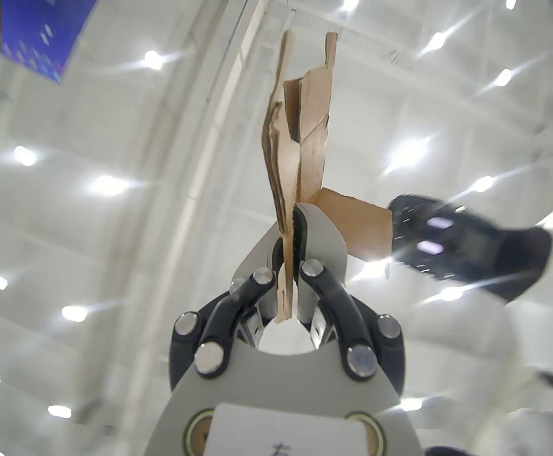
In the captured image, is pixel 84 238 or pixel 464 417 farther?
pixel 464 417

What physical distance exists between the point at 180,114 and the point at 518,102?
591.1 cm

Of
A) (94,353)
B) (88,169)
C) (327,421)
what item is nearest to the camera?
(327,421)

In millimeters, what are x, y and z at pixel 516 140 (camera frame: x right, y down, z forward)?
(4107, -1398, 3575)

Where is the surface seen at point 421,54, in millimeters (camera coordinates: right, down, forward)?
(2357, -2892, 3576)

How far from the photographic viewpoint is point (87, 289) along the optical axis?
10.350 ft

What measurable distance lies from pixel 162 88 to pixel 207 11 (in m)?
1.47

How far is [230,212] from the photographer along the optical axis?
13.093 ft

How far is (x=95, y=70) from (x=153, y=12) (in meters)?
1.25

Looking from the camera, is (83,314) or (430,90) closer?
(83,314)

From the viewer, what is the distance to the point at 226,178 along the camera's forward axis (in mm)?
3906

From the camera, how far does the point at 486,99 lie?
3.53 metres

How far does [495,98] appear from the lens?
350.4 cm

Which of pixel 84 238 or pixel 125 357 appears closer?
pixel 84 238

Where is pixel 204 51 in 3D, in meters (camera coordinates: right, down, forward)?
(-1.408, -2.869, 3.443)

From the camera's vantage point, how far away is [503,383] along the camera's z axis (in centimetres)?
356.1

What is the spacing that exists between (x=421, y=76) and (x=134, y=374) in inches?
294.73

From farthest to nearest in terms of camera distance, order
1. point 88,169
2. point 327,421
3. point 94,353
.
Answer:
point 94,353, point 88,169, point 327,421

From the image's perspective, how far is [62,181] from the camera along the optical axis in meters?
2.85

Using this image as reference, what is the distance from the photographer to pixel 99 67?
282.3 cm

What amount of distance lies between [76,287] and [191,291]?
184.2 cm

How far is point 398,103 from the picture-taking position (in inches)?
149.17

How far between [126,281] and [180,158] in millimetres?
2477
